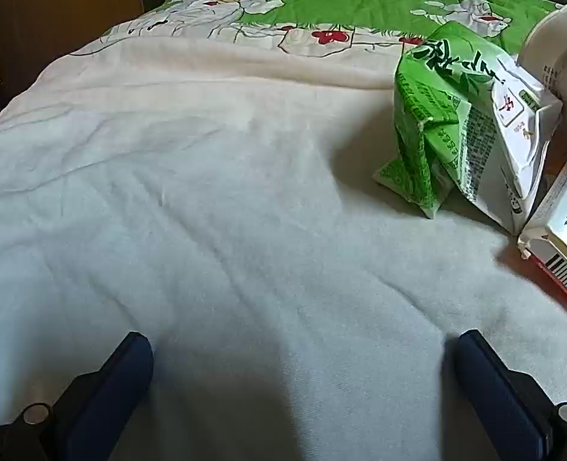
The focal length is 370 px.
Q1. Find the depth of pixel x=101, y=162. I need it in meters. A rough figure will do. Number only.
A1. 0.16

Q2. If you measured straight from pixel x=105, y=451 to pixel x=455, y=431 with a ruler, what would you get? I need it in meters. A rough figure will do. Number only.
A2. 0.09

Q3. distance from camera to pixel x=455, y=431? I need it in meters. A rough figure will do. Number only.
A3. 0.08

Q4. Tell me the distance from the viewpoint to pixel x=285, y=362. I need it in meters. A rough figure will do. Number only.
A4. 0.10

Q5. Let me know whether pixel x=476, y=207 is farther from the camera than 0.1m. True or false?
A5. true

